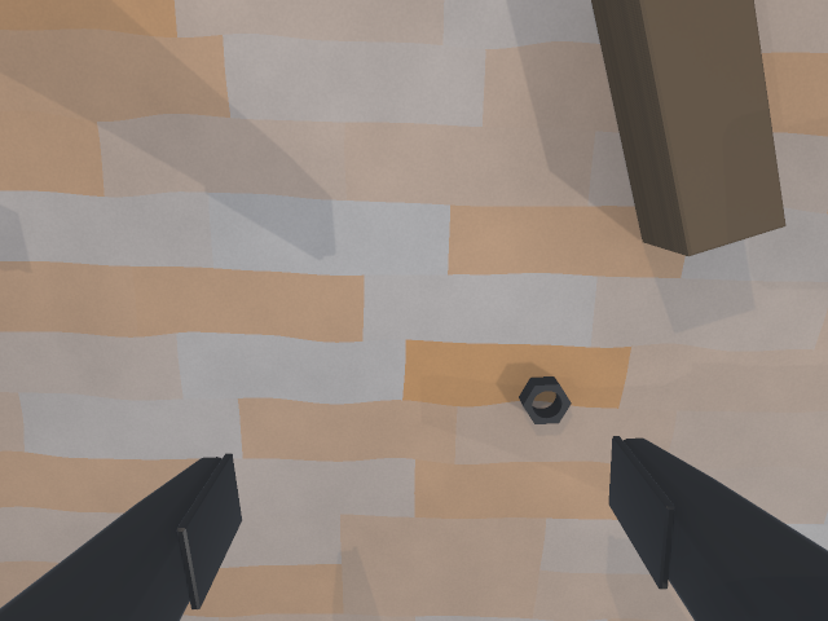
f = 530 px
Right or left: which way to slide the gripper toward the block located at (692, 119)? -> right
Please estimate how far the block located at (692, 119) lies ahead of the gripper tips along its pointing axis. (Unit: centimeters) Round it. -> around 3 cm
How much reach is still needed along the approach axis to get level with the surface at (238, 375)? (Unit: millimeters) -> around 58 mm
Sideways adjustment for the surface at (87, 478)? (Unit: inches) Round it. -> 4 in to the left
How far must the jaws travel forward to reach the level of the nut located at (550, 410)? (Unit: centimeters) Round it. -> around 6 cm
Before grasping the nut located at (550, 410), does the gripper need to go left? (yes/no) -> no
